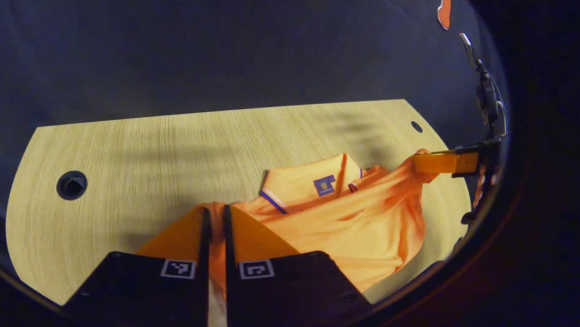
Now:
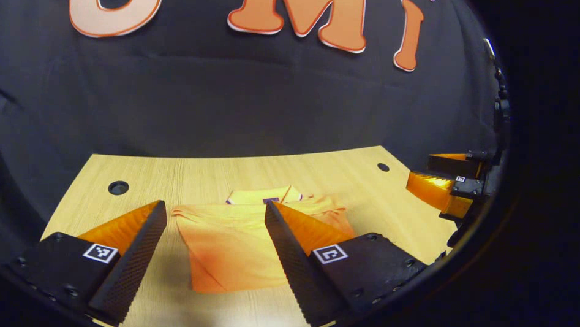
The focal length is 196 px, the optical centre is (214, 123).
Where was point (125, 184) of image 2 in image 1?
[81, 178]
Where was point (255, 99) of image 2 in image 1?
[298, 13]
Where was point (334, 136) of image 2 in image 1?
[374, 84]
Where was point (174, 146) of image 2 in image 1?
[154, 98]
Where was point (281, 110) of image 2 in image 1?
[330, 36]
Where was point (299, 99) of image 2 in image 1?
[355, 24]
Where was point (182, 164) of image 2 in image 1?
[170, 127]
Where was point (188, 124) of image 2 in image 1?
[178, 54]
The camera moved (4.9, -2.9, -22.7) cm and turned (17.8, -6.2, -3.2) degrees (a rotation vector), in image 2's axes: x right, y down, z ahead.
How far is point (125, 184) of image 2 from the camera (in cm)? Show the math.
Same point in image 1: (81, 178)
Lens distortion: too large to triangulate
Estimated depth ≈ 44.2 cm
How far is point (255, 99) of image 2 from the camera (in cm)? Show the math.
Same point in image 1: (298, 13)
Lens distortion: too large to triangulate
Estimated depth ≈ 46.6 cm
